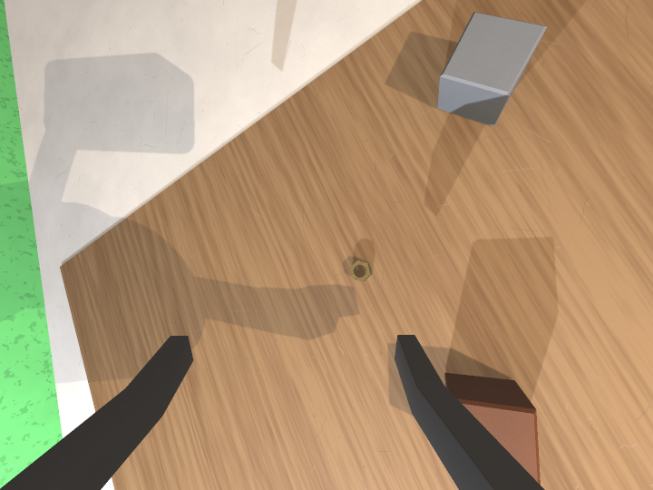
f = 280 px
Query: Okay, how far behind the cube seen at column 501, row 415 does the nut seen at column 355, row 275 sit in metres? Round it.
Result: 0.04
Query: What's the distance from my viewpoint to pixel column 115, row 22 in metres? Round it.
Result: 0.22
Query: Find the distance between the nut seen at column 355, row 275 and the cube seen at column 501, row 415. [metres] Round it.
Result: 0.08
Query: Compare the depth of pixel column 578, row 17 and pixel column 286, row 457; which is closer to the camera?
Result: pixel column 578, row 17
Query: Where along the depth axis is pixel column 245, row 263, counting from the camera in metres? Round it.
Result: 0.17
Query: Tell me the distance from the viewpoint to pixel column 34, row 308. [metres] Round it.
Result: 0.42
